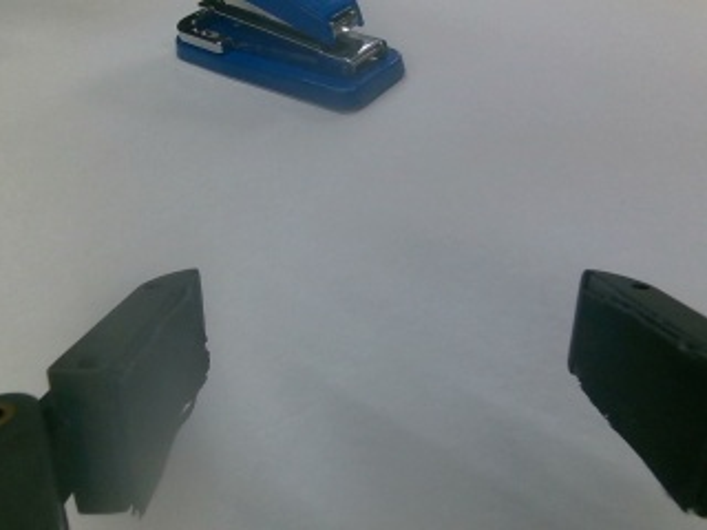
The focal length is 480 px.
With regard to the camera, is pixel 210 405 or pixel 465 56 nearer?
pixel 210 405

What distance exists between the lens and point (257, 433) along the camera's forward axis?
0.127 meters

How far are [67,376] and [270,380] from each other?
3.10 inches

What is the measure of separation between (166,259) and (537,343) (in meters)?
0.126

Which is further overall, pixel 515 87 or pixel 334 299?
pixel 515 87

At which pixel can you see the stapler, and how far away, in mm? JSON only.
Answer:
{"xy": [290, 43], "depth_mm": 233}

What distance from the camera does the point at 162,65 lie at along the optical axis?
0.272 metres

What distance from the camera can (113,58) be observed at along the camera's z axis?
0.928 feet

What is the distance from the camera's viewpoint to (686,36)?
9.79 inches

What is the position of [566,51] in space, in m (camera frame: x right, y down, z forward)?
(0.110, -0.110, 0.248)

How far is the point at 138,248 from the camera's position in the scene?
17.6cm

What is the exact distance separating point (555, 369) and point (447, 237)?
0.187ft

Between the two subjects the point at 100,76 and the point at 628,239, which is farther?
the point at 100,76

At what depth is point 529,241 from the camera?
0.165 metres

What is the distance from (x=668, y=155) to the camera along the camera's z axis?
0.620 feet

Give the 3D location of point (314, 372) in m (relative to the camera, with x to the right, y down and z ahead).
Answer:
(-0.011, 0.031, 0.137)

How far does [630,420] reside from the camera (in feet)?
0.264

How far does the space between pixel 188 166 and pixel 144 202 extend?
26 millimetres
